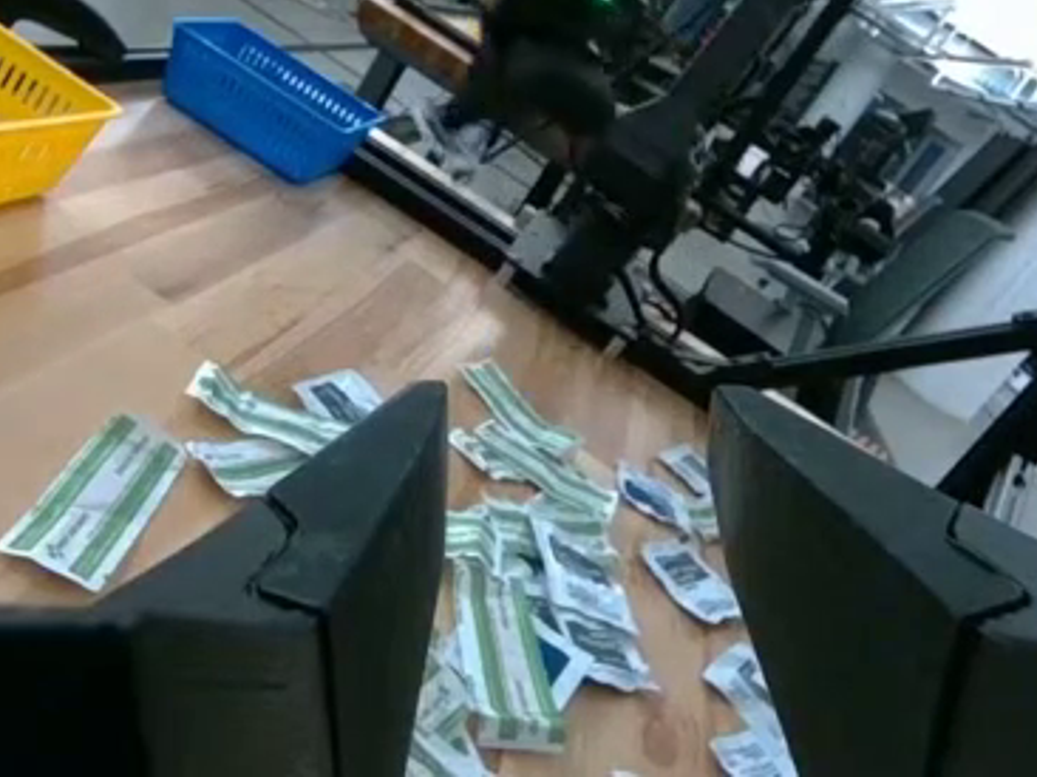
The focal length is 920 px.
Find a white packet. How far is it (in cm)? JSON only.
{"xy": [695, 582], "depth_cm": 49.6}
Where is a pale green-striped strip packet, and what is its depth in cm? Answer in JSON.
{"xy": [77, 531], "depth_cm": 30.2}
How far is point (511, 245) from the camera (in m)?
0.789
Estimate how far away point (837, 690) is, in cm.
7.4
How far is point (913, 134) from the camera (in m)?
3.476
